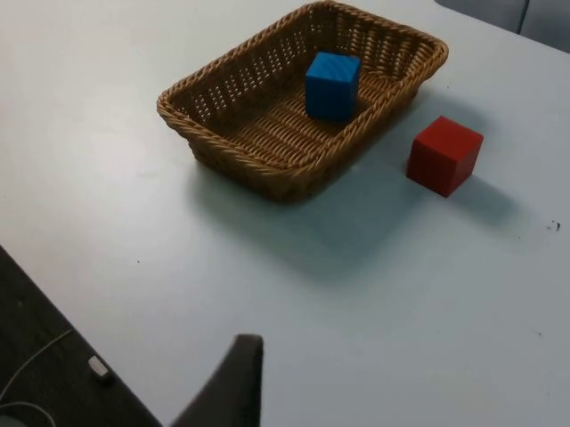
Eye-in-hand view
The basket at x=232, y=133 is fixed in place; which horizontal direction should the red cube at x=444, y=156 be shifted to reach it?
left
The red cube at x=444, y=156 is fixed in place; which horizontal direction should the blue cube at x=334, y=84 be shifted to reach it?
right
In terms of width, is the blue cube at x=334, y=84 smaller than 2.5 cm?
no
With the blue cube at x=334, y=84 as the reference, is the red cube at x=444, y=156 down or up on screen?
down
